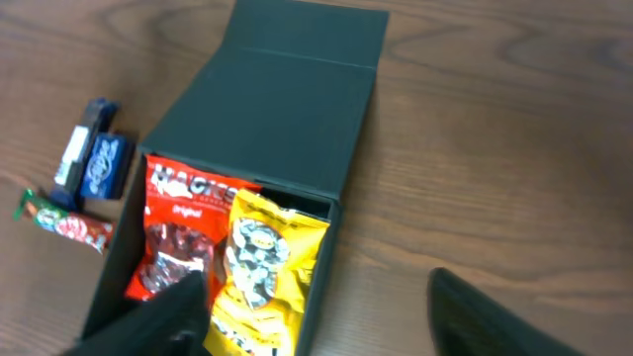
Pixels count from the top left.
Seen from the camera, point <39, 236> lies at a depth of 0.40 m.
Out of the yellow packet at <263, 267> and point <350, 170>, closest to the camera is the yellow packet at <263, 267>.
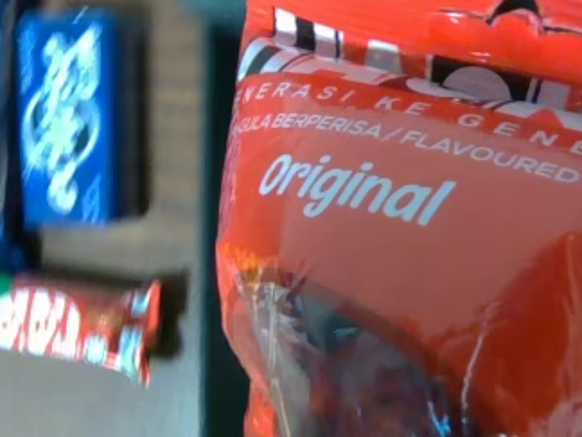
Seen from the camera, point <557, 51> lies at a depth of 0.09 m.
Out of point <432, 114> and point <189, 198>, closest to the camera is point <432, 114>.
